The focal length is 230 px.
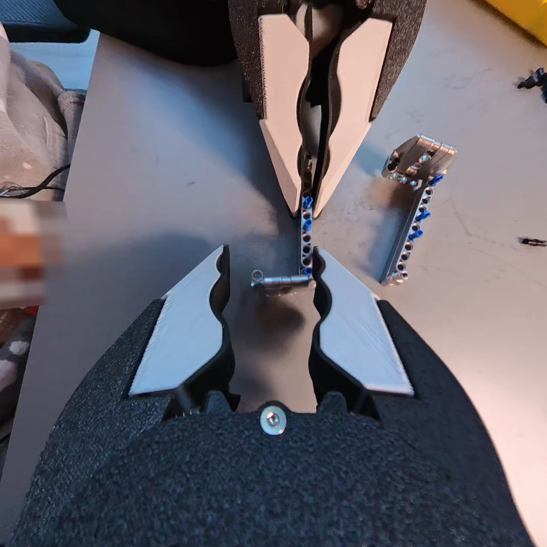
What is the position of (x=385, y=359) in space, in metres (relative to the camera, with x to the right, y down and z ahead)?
(0.034, 0.026, 0.070)

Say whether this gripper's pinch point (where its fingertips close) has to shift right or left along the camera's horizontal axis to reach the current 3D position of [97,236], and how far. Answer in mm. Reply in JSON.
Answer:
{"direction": "left", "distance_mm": 126}

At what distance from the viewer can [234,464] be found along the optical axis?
0.04 metres

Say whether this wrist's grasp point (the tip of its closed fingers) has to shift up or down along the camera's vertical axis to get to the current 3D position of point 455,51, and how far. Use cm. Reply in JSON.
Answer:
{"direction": "up", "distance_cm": 20.1}

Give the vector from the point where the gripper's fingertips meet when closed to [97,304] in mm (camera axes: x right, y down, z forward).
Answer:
(-118, 35, 1)

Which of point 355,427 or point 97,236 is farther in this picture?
point 97,236

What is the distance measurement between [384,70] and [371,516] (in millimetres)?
173

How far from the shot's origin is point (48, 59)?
963 mm

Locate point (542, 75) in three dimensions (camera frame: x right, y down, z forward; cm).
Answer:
(25.0, -18.4, 21.4)

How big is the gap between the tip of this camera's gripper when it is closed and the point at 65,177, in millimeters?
172

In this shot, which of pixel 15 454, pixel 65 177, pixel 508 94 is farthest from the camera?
pixel 508 94

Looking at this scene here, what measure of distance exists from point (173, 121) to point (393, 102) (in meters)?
0.19

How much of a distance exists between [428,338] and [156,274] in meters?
0.20

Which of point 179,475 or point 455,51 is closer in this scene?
point 179,475

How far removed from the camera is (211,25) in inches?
7.44

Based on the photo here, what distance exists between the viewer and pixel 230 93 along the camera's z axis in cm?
19.7

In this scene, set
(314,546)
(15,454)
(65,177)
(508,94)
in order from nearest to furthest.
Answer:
(314,546) → (15,454) → (65,177) → (508,94)

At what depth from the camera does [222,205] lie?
0.573ft

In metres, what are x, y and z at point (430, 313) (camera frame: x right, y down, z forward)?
(0.113, 0.029, 0.166)

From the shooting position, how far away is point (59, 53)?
39.13 inches

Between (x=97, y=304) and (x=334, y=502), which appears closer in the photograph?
(x=334, y=502)

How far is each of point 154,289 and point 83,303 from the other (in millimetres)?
46

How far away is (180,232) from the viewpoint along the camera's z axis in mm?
168

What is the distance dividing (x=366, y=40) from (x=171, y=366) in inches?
6.61

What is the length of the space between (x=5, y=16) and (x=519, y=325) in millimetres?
568

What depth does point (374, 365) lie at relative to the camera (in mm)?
68

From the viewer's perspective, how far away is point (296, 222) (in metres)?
0.17
